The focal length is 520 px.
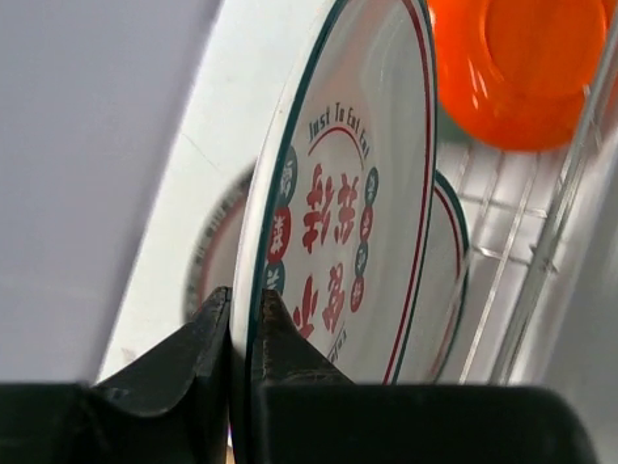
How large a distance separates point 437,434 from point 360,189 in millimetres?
171

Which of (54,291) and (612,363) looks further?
(54,291)

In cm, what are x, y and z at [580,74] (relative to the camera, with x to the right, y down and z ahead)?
(17.2, -10.0, 34.2)

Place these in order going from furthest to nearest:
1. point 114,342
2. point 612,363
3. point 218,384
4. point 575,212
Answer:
1. point 114,342
2. point 575,212
3. point 612,363
4. point 218,384

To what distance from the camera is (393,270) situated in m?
0.235

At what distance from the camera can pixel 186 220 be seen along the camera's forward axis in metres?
0.638

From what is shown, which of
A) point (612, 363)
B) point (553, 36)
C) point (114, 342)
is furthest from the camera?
point (114, 342)

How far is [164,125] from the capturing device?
0.686 meters

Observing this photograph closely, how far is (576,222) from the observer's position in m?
0.394

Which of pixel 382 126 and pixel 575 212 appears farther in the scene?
pixel 575 212

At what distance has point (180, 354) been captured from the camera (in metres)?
0.091

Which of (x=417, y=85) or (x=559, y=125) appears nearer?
(x=417, y=85)

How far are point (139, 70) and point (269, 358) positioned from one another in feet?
2.075

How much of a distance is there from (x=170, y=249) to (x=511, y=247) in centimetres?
40.5

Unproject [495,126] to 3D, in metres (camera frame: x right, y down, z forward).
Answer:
(0.119, -0.067, 0.340)

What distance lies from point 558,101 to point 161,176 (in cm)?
50.3

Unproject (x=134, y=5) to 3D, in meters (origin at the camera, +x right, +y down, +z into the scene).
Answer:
(-0.215, -0.278, 0.618)

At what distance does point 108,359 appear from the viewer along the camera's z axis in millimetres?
665

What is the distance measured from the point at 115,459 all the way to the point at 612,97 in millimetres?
433

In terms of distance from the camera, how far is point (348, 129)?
7.27 inches

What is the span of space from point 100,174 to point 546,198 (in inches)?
19.66

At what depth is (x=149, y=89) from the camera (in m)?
0.659

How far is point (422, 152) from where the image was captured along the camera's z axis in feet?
0.762
